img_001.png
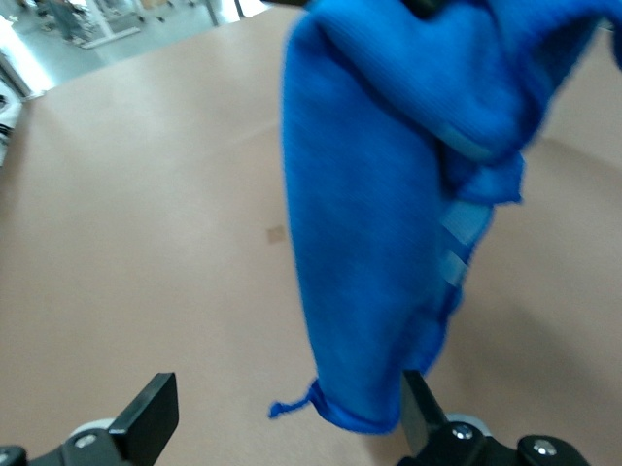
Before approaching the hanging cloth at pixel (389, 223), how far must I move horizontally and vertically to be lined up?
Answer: Roughly 0.042 meters to the right and 0.068 meters up.
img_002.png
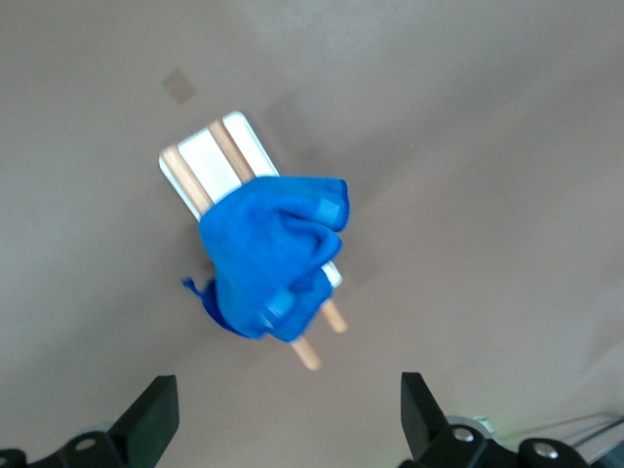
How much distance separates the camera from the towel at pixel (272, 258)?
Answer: Around 0.301 meters.
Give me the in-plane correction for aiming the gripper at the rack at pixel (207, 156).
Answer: 0.109 meters to the left and 0.130 meters up in the gripper frame.
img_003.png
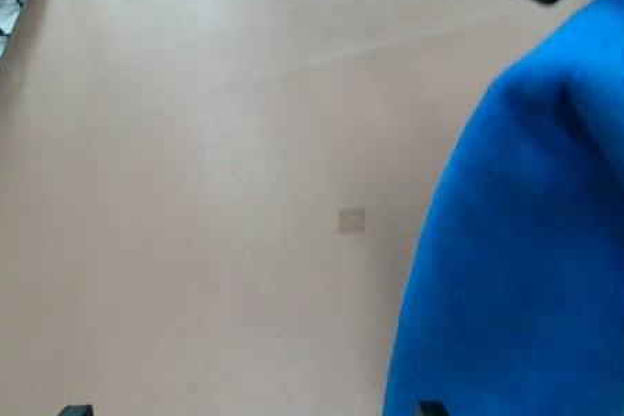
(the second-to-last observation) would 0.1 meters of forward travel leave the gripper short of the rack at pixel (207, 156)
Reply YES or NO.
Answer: YES
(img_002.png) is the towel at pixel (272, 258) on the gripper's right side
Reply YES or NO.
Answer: NO
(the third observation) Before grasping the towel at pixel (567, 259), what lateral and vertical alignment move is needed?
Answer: It needs 0.079 meters to the right and 0.053 meters up.
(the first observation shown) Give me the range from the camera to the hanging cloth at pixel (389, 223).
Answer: Close to 0.158 meters.
